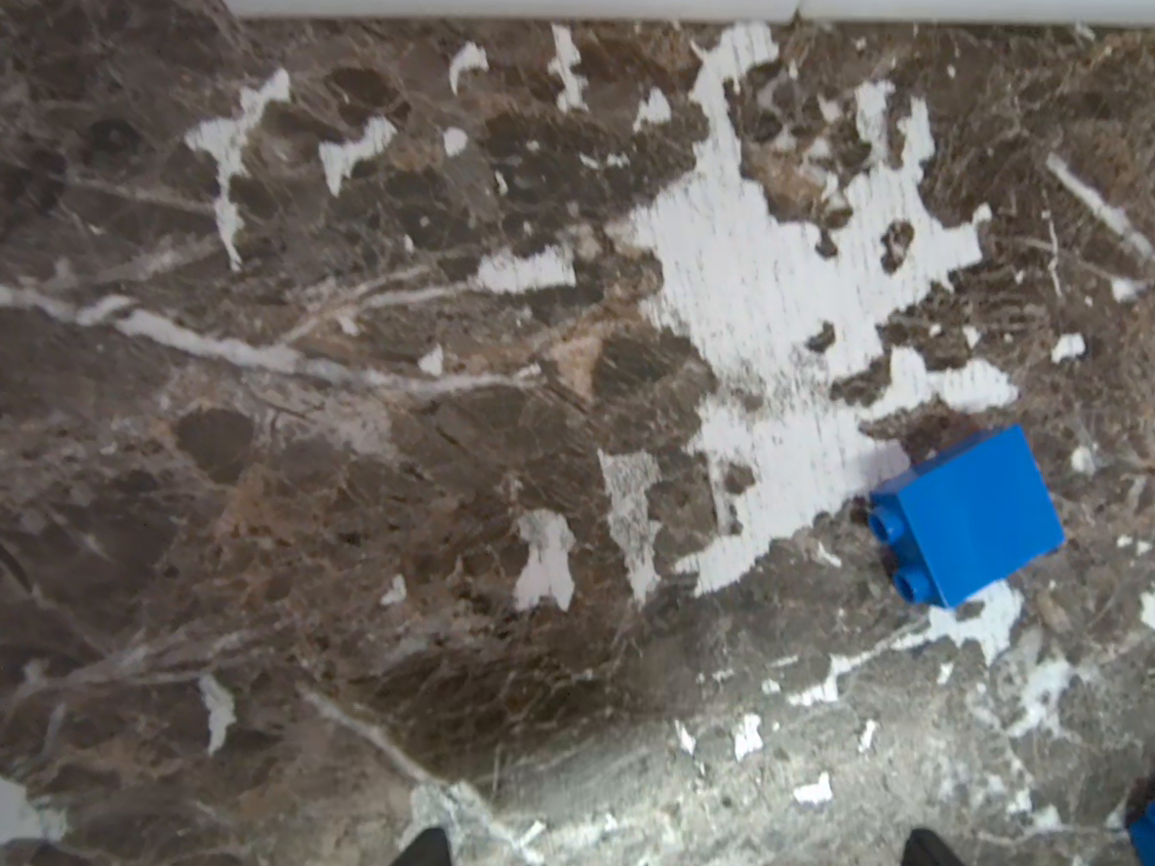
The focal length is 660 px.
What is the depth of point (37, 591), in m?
0.15
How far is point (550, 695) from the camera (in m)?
0.16
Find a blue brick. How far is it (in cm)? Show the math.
Position in the image: (965, 520)
Edges: (895, 557), (1042, 480)
Apparent span = √((1042 - 895)² + (557 - 480)²) = 166 px
Actual span ≈ 4.2 cm
Depth = focal length · actual span / apparent span = 660 · 4.2 / 166 = 16.7 cm
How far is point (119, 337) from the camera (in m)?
0.15
